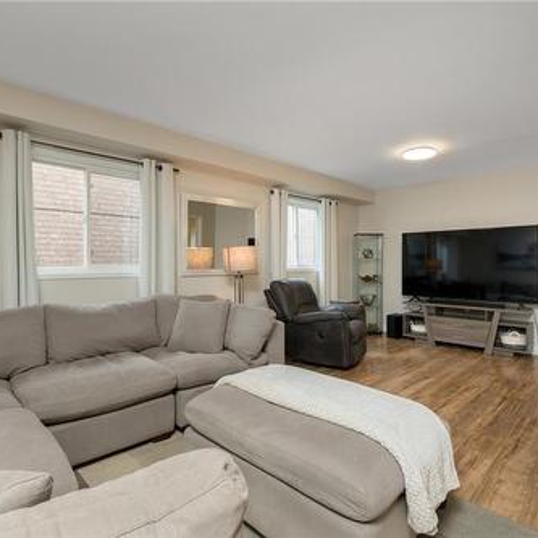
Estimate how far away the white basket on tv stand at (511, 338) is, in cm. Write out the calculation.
Endpoints: (499, 338), (526, 338)
Physical size ≈ 33.5 cm
Size in pixels = 526 − 499 = 27 px
Focal length ≈ 360 px
Distance = focal length × physical size / size in pixels = 360 × 33.5 / 27 = 446.7 cm
